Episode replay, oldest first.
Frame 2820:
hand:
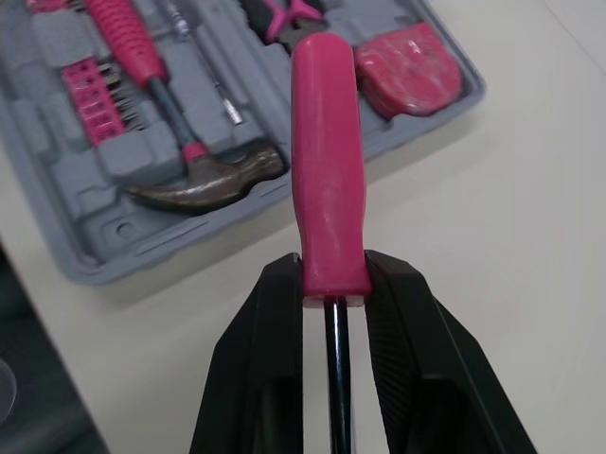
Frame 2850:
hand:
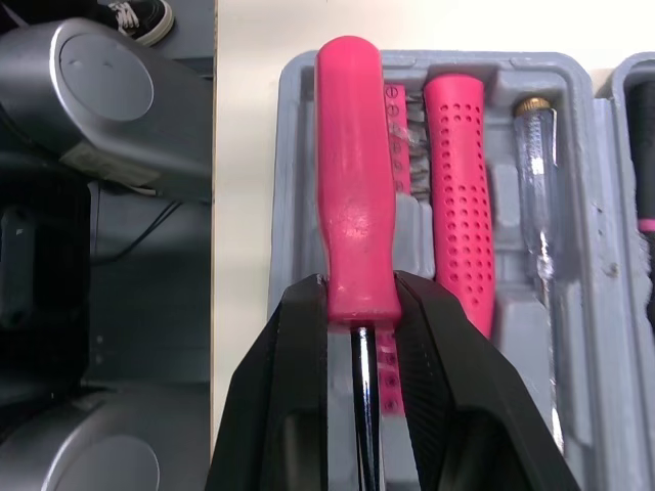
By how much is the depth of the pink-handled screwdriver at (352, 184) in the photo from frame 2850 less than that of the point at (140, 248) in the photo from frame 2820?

0.061 m.

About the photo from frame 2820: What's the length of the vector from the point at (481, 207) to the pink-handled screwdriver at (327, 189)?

0.151 m.

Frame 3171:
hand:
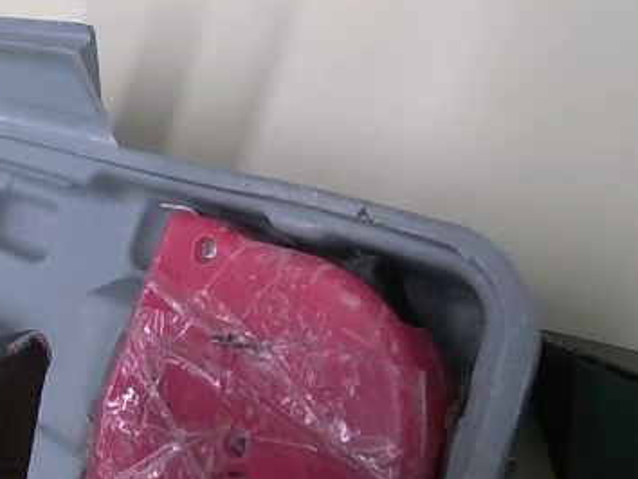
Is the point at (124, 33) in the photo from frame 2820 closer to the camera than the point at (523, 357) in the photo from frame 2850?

No.

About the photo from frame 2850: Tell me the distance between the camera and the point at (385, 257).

0.089 m.

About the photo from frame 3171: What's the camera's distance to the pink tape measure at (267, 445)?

0.095 m.

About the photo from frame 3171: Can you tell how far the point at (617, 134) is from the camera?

0.104 m.

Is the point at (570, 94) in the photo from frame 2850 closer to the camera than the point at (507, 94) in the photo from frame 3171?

No.

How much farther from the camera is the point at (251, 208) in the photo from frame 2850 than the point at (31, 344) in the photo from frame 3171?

0.073 m.

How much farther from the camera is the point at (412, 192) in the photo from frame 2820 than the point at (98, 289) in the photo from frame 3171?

0.071 m.

